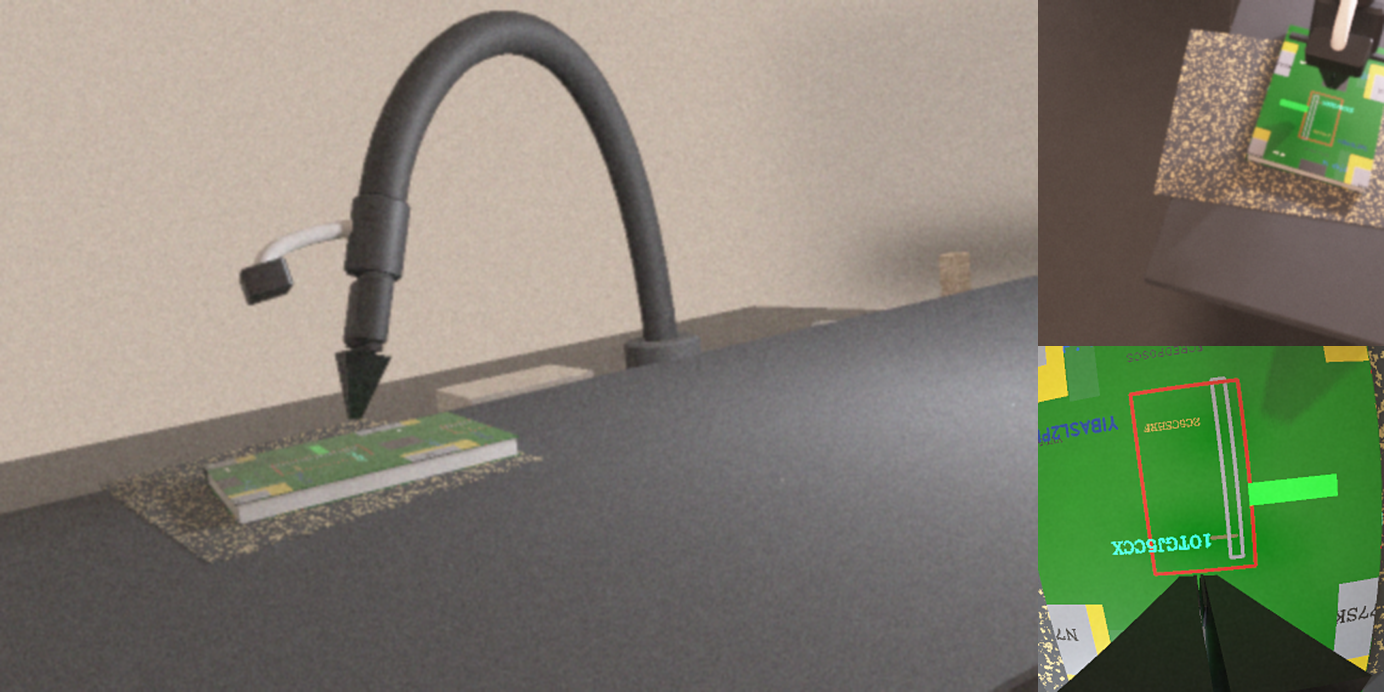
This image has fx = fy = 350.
In this image, the depth of the book near column 1201, row 452 is roughly 12.7 centimeters.
Of the two, the spot at pixel column 1348, row 640 and the spot at pixel column 1369, row 404, the farther is the spot at pixel column 1348, row 640.
The actual distance between the spot at pixel column 1348, row 640 and the book near column 1201, row 452 is close to 10.7 centimeters.
Along the camera's viewing axis, the spot at pixel column 1314, row 629 is 14.5 centimeters out.
